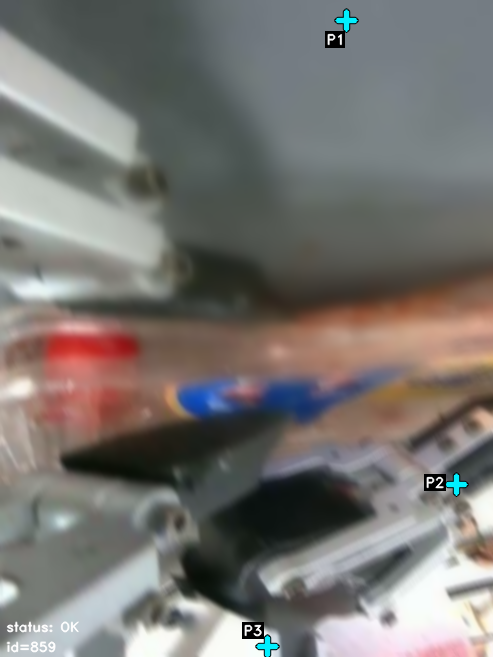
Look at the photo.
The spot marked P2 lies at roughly 167mm from the camera.
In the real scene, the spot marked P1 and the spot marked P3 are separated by 190mm, point to point.
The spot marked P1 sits 101mm from the camera.
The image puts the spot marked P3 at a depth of 144mm.
